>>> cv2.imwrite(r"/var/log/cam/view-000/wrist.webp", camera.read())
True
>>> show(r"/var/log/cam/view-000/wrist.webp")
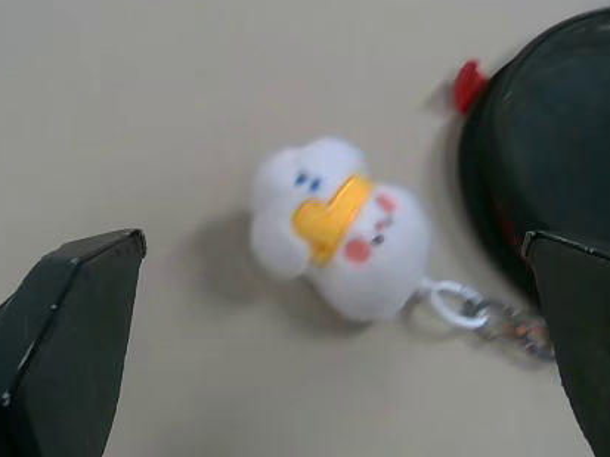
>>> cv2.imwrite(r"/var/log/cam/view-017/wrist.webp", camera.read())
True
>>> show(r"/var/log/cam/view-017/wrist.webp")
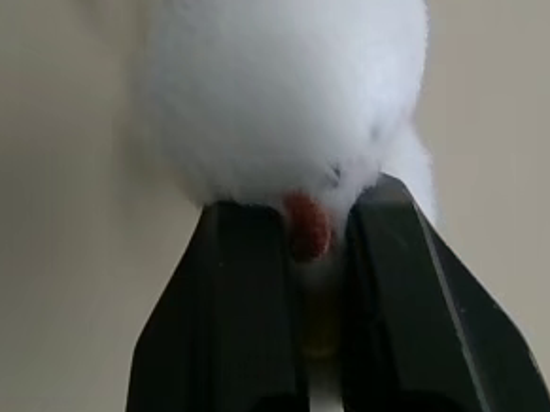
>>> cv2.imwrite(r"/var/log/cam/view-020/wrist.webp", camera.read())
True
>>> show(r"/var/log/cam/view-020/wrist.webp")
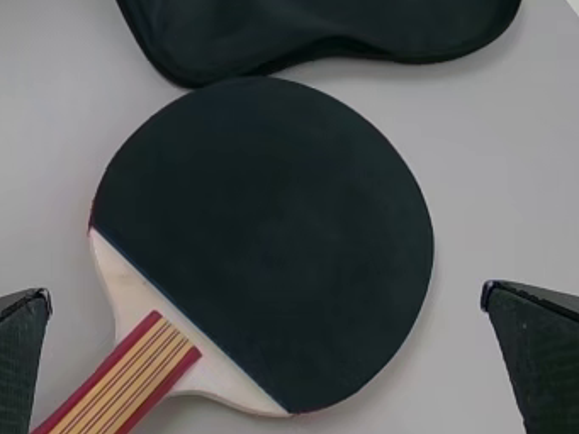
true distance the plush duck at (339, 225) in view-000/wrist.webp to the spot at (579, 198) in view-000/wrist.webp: 96mm
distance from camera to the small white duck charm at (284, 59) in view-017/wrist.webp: 77mm
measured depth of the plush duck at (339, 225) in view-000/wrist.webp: 183mm
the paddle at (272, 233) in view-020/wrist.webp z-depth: 277mm
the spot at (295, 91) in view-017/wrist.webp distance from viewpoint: 77mm
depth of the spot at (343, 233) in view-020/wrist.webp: 291mm
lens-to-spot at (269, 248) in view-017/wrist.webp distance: 73mm
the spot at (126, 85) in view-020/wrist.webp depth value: 306mm
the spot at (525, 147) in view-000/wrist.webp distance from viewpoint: 225mm
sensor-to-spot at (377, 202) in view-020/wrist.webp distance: 305mm
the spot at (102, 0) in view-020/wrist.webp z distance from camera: 320mm
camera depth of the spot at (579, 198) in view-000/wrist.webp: 216mm
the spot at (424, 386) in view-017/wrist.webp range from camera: 64mm
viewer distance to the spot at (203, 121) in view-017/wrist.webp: 80mm
